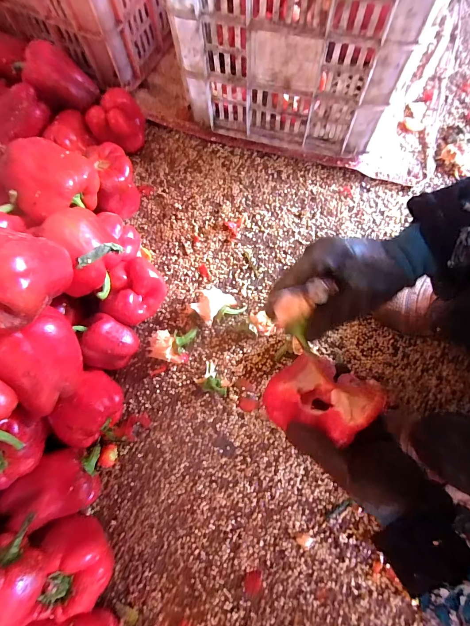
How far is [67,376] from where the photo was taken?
14.13 inches

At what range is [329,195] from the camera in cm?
54.4

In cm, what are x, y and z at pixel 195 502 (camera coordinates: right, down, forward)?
(-5.3, 25.6, 42.0)

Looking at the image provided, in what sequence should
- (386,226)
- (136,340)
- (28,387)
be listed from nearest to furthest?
(28,387), (136,340), (386,226)

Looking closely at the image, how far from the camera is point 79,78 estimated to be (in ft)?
1.633

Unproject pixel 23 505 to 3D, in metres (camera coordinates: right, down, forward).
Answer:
(-0.245, 0.222, 0.361)

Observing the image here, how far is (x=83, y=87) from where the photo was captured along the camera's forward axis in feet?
1.627

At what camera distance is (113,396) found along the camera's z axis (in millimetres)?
419

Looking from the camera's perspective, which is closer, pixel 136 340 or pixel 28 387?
pixel 28 387

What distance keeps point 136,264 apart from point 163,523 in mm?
353

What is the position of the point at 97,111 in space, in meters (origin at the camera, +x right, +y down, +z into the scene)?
(-0.215, -0.315, 0.489)

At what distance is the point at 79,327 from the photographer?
16.49 inches

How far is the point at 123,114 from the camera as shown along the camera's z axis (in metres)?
0.506

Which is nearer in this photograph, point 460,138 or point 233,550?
point 233,550

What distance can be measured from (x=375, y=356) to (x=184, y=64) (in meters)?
0.528

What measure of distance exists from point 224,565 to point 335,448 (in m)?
0.266

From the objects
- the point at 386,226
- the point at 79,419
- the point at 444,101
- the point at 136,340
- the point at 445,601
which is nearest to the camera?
the point at 445,601

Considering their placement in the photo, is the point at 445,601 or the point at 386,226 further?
the point at 386,226

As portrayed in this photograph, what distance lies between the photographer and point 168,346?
0.443 m

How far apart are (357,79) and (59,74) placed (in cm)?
43.7

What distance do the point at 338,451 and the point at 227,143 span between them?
0.533 metres

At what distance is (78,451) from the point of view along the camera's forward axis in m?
0.407

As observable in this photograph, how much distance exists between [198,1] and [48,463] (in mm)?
593
